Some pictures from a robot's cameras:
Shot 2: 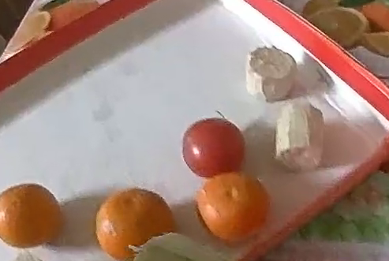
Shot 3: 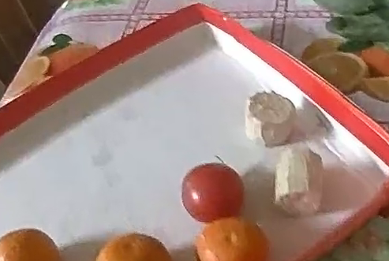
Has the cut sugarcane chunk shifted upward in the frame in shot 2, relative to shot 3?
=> Yes.
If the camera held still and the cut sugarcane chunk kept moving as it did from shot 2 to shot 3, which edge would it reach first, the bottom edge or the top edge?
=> The bottom edge.
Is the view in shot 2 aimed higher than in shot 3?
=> No.
